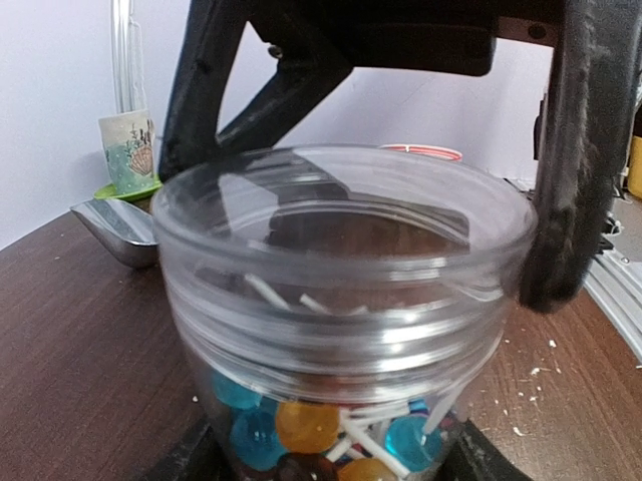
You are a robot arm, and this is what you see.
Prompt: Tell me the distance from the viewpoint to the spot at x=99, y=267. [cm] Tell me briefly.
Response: 28.4 centimeters or so.

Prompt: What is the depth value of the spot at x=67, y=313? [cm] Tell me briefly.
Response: 21.4 centimeters from the camera.

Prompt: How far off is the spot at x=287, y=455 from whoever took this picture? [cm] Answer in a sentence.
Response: That's 6.1 centimeters.

